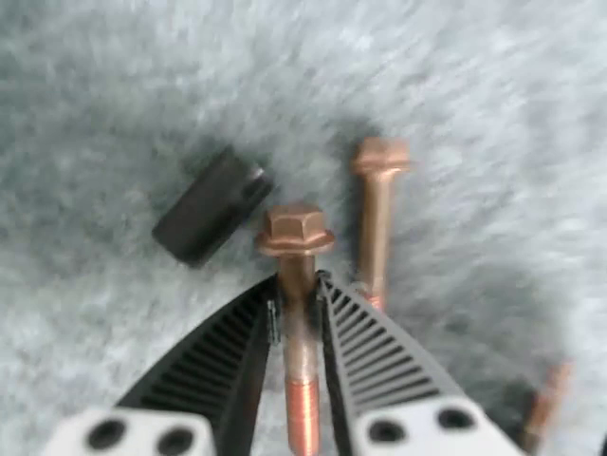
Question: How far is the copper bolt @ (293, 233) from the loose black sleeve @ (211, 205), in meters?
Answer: ~0.02 m.

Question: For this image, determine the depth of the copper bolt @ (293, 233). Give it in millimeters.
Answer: ~114 mm.

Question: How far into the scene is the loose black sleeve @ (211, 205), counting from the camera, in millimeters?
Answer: ~115 mm.

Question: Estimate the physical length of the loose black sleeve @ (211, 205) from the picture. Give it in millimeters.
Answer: ~33 mm.

